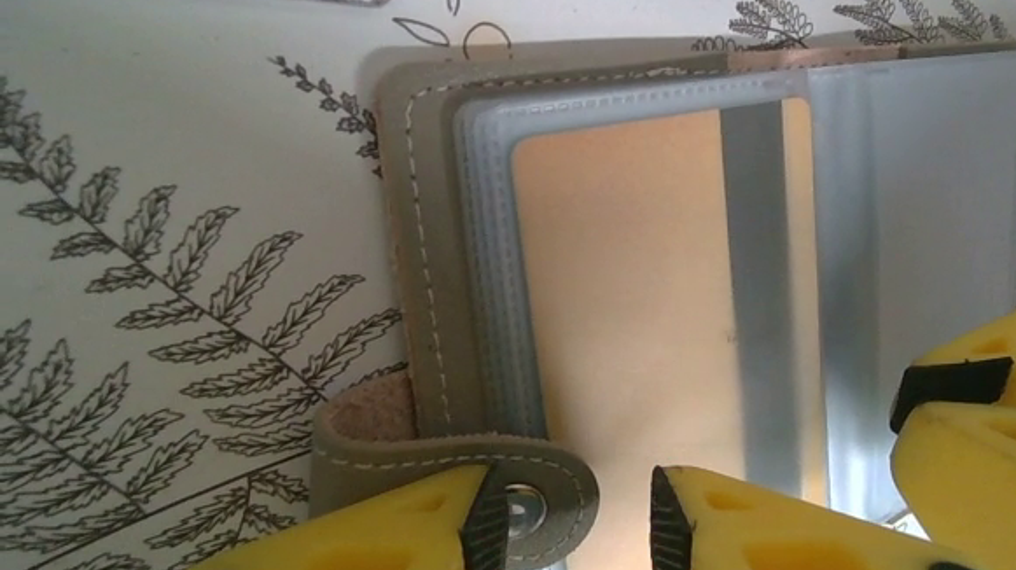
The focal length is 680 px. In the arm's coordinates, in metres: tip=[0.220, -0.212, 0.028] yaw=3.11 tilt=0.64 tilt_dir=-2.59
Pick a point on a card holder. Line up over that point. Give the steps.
Card holder: pixel (910, 214)
Where the gripper would land: (576, 495)
Error right in the picture ≈ 0.081 m
Error up in the picture ≈ 0.035 m
Picture right, in the arm's axes = (cos(yaw), sin(yaw)) = (cos(3.11), sin(3.11)) = (-1.000, 0.032)
Picture up, in the arm's axes = (-sin(yaw), cos(yaw)) = (-0.032, -1.000)
Move = error right * picture right + error up * picture up = 0.081 * (-1.000, 0.032) + 0.035 * (-0.032, -1.000) = (-0.082, -0.032) m
Goal = tip + move = (0.220, -0.212) + (-0.082, -0.032) = (0.138, -0.244) m
Distance to move = sqrt((-0.082)^2 + (-0.032)^2) = 0.088 m
Lined up before the move (within 0.02 m)? 0.088 >= 0.02, so no
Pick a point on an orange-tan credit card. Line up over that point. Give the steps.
Orange-tan credit card: pixel (612, 319)
Where the gripper would land: (576, 495)
Error right in the picture ≈ 0.009 m
Error up in the picture ≈ 0.022 m
Picture right, in the arm's axes = (cos(yaw), sin(yaw)) = (cos(3.11), sin(3.11)) = (-1.000, 0.032)
Picture up, in the arm's axes = (-sin(yaw), cos(yaw)) = (-0.032, -1.000)
Move = error right * picture right + error up * picture up = 0.009 * (-1.000, 0.032) + 0.022 * (-0.032, -1.000) = (-0.010, -0.022) m
Goal = tip + move = (0.220, -0.212) + (-0.010, -0.022) = (0.210, -0.234) m
Distance to move = sqrt((-0.010)^2 + (-0.022)^2) = 0.024 m
Lined up before the move (within 0.02 m)? 0.024 >= 0.02, so no
